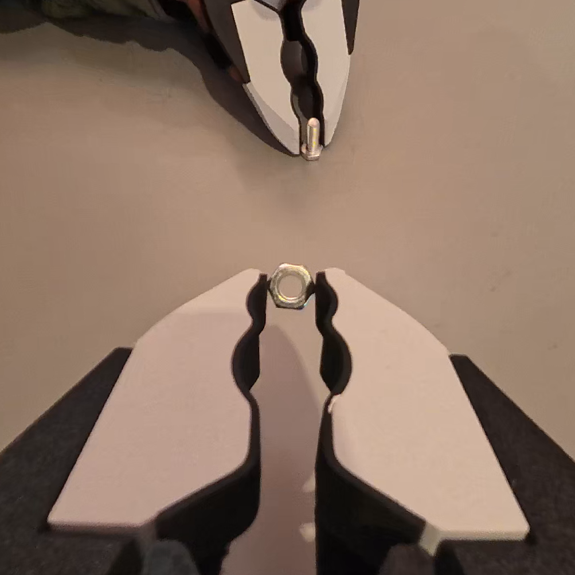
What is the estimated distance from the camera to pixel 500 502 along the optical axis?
0.212 ft

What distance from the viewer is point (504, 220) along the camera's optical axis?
0.30m

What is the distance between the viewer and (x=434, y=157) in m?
0.32

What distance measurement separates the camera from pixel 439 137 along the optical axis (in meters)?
0.33

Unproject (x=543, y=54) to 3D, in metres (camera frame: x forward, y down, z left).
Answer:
(0.351, -0.172, -0.191)

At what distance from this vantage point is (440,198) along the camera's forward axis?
1.015 ft

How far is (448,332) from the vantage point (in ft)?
0.91

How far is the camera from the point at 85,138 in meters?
0.33

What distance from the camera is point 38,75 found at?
34.9 cm

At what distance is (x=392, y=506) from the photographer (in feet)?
0.21
